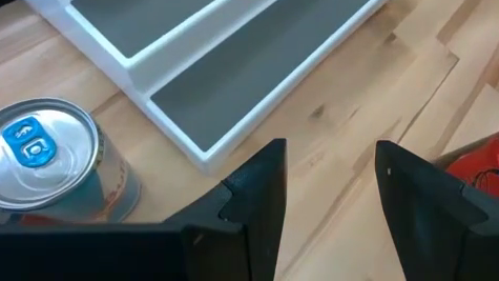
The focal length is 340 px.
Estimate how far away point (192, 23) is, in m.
0.268
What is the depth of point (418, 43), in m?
0.426
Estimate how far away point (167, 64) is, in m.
0.271
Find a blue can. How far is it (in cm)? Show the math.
Position in the image: (44, 166)
Endpoints: (44, 215), (64, 101)
Size in pixels = √((64 − 44)² + (215 − 101)²) = 116 px
True size ≈ 5.3 cm
Depth = focal length × true size ÷ size in pixels = 340 × 5.3 ÷ 116 = 15.5 cm
